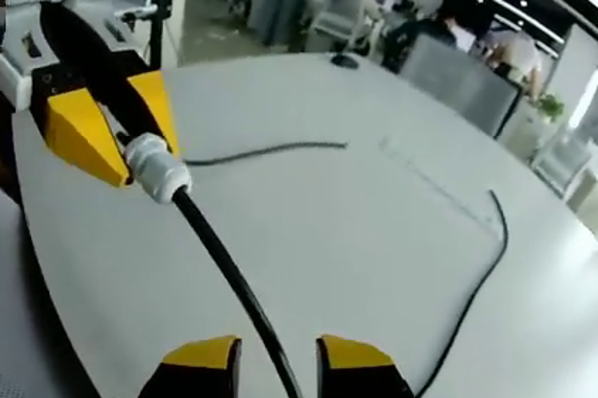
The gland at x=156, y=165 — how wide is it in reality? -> About 2 cm.
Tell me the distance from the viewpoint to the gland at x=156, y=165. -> About 11 cm.
